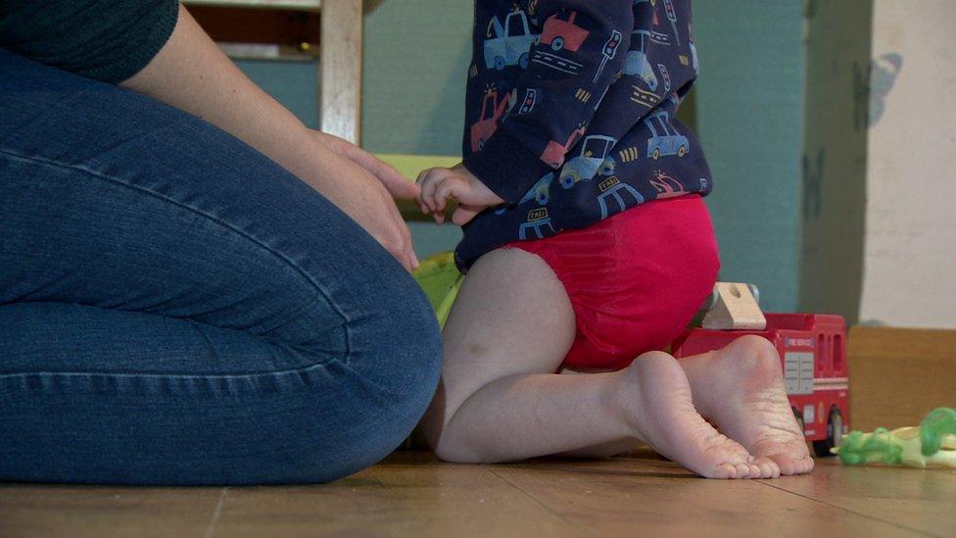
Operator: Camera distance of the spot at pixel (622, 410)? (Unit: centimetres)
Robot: 129.0
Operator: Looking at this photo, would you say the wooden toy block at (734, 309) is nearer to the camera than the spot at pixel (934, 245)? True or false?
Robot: true
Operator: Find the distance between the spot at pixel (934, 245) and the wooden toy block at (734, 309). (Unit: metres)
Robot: 0.408
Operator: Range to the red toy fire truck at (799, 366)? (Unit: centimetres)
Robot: 157.7
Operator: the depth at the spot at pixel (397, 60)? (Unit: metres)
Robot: 2.070
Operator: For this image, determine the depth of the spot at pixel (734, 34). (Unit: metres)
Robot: 2.102
